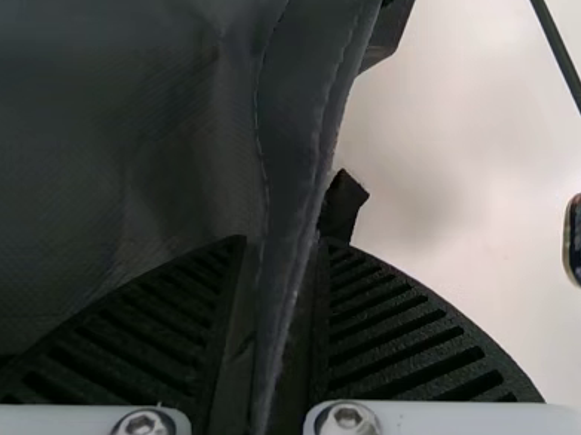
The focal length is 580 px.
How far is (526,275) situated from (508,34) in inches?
7.72

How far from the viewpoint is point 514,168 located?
430 millimetres

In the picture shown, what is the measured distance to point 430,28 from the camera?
423 mm

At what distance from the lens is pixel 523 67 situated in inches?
17.99

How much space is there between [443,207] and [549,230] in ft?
0.33

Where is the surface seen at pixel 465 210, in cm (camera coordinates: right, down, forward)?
(12.4, -0.5, 40.2)

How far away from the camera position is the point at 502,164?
0.43 metres

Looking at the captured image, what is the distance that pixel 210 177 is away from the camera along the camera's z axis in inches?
9.46

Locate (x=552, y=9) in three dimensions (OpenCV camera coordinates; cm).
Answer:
(22.9, -18.2, 48.8)

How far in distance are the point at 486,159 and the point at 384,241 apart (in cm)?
11.4

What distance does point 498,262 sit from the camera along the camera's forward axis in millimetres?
405

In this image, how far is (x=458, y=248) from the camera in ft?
1.29

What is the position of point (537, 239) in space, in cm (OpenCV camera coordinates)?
(18.5, 1.7, 42.5)

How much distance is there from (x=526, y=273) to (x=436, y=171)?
0.338ft

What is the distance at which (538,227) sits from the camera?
16.87 inches

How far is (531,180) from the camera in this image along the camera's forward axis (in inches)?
17.11

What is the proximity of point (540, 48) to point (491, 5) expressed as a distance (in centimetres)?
5.8
